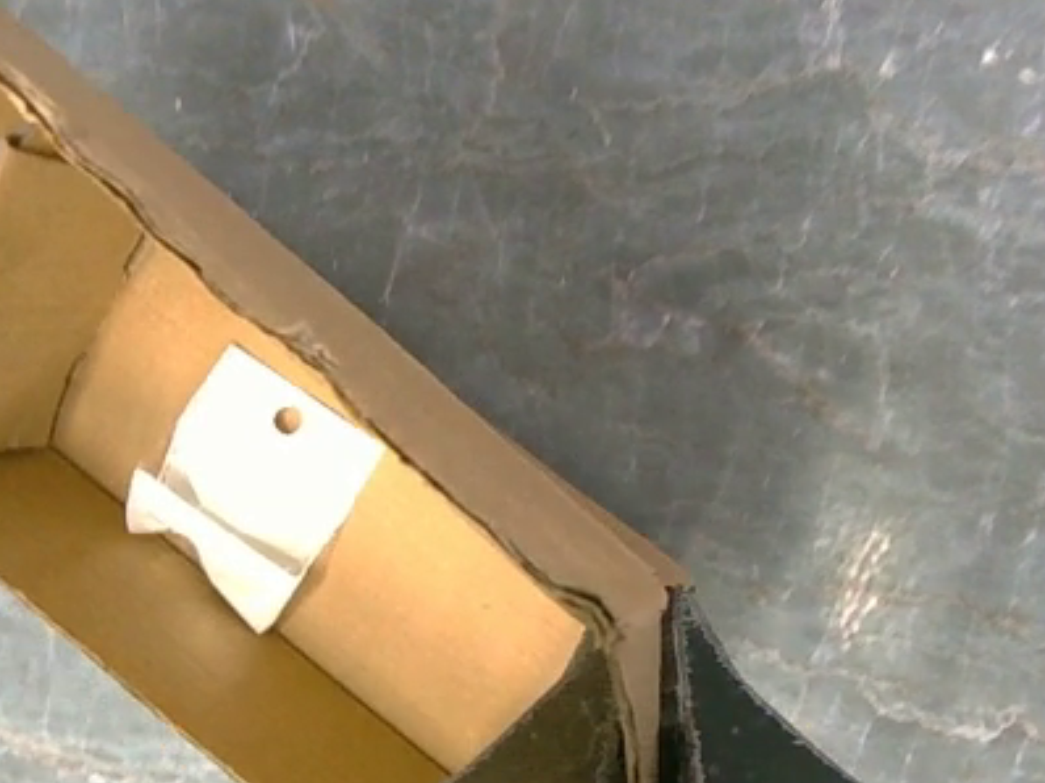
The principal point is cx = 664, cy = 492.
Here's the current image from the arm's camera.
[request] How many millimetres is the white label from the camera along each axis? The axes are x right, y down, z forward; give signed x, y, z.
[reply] (-108, -6, 277)
